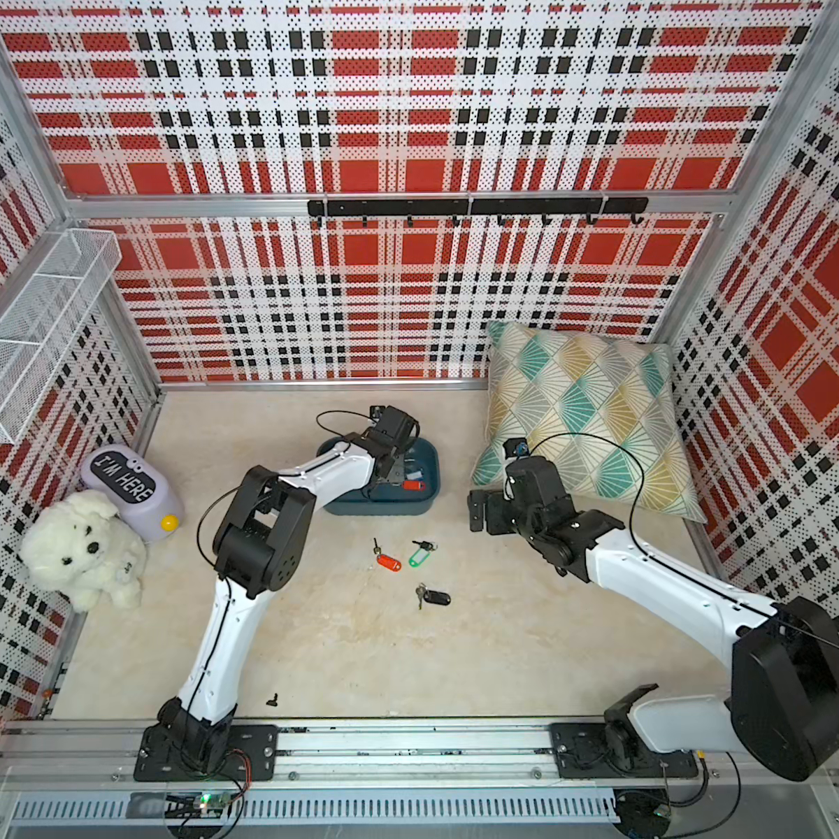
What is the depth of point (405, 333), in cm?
120.0
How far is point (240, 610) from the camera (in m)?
0.61
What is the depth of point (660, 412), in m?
0.99
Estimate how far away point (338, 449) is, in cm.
75.1
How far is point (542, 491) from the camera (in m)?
0.66
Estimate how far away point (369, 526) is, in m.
1.00
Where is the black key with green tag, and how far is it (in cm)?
(419, 556), 95.7 cm
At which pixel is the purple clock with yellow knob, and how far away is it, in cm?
(138, 493), 92.2 cm
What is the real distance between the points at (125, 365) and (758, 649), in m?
1.21
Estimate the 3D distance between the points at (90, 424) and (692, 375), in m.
1.25
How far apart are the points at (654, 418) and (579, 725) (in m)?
0.56
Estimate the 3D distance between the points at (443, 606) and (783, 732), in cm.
53.1
